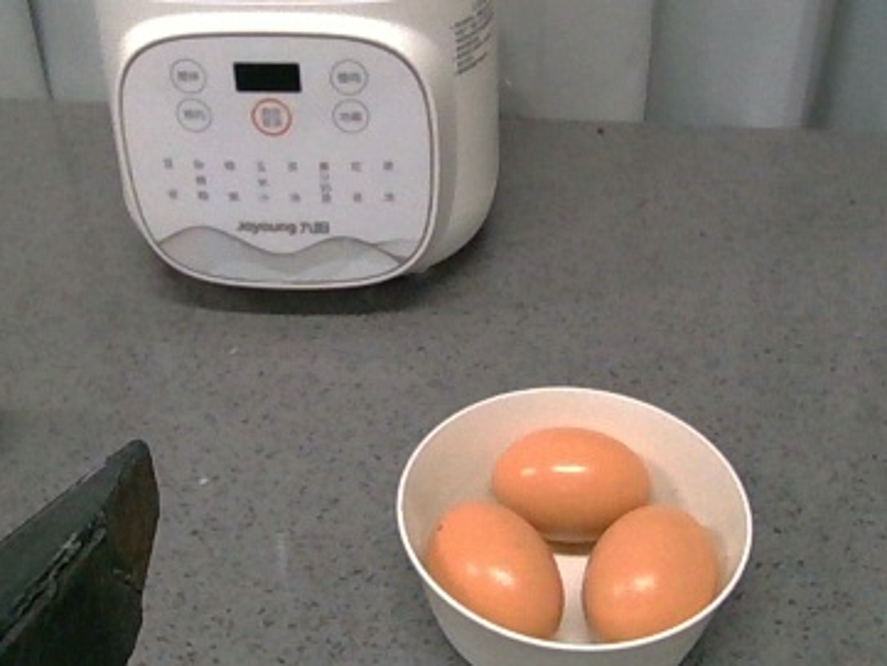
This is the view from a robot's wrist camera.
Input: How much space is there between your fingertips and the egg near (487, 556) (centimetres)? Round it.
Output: approximately 23 cm
